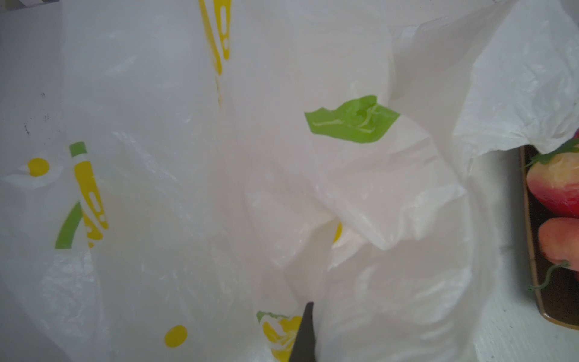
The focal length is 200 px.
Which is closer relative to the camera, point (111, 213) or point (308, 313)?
point (308, 313)

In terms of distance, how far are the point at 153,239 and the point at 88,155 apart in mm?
115

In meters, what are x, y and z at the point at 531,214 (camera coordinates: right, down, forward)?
(0.216, 0.019, 0.191)

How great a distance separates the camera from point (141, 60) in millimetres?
245

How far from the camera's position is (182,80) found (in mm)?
237

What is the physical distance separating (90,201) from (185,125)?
11.4cm

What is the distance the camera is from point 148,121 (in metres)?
0.225

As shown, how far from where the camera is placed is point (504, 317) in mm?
184

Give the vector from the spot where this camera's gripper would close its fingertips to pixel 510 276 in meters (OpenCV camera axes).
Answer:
(0.198, 0.023, 0.098)

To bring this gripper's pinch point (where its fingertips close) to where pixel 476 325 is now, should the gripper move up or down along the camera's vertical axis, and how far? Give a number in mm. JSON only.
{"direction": "down", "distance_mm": 63}

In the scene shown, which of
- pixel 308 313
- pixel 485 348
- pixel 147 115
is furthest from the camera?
pixel 147 115

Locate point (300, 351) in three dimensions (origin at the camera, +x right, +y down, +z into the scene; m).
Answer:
(-0.001, 0.046, 0.063)

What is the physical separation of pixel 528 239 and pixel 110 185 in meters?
0.410

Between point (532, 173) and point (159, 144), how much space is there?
0.370 meters

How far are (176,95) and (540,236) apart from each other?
1.276 ft

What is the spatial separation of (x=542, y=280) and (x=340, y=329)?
8.59 inches

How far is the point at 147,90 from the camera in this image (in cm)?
23.4

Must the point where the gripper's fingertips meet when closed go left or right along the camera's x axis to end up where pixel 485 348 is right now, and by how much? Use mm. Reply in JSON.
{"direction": "right", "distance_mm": 162}

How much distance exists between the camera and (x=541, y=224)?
18.5cm

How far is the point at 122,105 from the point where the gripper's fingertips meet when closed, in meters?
0.285

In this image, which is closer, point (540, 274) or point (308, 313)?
point (308, 313)

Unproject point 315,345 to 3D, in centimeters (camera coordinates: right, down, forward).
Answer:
(0.3, 4.7, 6.7)

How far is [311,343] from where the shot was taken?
2.61 inches

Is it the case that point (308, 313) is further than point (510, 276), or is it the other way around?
point (510, 276)

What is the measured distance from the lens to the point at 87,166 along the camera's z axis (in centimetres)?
20.9

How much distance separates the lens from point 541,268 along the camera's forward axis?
0.180 meters

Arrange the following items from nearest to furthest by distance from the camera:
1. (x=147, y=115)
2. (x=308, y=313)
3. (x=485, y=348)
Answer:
1. (x=308, y=313)
2. (x=485, y=348)
3. (x=147, y=115)
